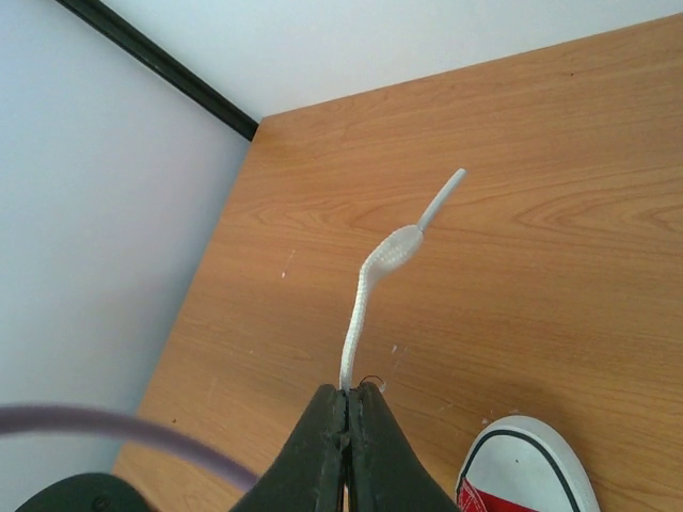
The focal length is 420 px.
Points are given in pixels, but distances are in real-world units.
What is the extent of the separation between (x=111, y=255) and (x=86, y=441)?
29.3 centimetres

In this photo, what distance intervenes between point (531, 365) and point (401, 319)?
128 millimetres

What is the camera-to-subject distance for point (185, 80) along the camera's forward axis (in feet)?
2.285

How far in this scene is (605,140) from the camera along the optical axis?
354 millimetres

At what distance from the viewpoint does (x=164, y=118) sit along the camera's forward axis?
2.289 feet

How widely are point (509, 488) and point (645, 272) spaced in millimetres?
179

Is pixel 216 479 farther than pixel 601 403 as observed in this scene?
Yes

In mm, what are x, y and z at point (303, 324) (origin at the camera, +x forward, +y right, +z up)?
(494, -45, -82)

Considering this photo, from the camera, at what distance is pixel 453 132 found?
0.464 metres

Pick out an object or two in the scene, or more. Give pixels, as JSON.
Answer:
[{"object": "aglet", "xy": [443, 197]}, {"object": "lace", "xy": [368, 283]}]

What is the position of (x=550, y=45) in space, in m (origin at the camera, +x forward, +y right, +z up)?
(0.429, 0.216, 0.218)

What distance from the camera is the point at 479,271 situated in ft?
1.245

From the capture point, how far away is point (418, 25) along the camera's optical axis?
1.515 ft

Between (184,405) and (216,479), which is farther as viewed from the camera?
(184,405)

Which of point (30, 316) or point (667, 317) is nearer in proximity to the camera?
point (667, 317)

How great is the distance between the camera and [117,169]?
2.139ft

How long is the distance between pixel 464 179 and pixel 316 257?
0.202 metres

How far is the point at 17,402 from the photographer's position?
0.575 m
